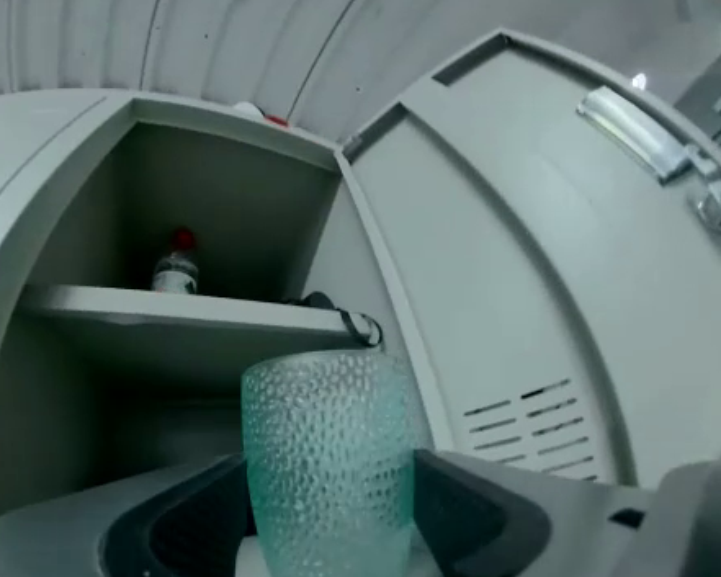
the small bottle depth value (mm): 283
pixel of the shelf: (188, 314)
